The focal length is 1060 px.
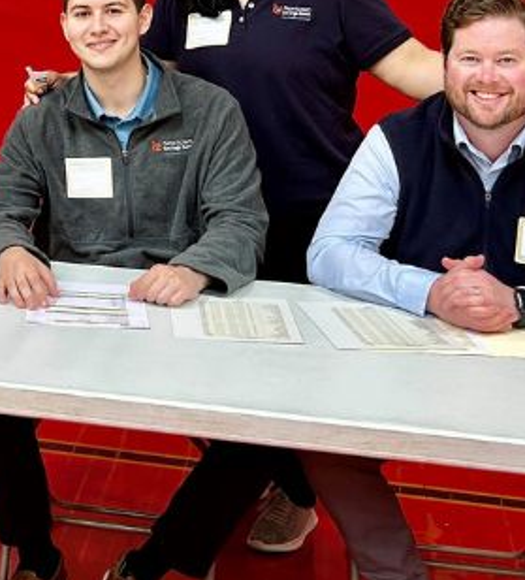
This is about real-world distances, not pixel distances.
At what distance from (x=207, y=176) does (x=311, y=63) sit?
1.33ft

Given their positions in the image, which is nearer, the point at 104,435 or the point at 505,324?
the point at 505,324

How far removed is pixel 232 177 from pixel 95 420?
34.5 inches

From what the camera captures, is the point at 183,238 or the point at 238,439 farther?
the point at 183,238

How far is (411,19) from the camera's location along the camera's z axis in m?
4.44

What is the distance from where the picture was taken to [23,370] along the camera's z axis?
148cm

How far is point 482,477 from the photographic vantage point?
2877mm

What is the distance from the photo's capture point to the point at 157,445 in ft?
9.80

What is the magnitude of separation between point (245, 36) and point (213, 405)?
122 cm

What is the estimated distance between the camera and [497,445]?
1.34 meters

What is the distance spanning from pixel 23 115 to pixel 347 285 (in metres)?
0.78

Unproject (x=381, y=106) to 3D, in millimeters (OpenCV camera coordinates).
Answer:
(506, -787, 4563)

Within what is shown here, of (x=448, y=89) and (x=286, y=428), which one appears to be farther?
(x=448, y=89)

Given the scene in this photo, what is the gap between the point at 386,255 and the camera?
84.3 inches

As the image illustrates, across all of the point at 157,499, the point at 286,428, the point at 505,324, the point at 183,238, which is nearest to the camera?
the point at 286,428

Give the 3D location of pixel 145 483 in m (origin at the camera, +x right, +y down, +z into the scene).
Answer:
(-0.30, 0.50, 2.76)

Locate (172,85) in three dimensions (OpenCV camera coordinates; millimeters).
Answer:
(-188, -426, 2185)

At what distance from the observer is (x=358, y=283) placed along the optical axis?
1.98 metres

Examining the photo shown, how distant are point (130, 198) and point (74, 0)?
0.42 metres

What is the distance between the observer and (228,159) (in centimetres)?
218

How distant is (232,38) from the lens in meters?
2.38

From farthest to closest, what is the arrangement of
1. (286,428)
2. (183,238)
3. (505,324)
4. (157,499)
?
1. (157,499)
2. (183,238)
3. (505,324)
4. (286,428)

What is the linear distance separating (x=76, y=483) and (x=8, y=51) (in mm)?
2547
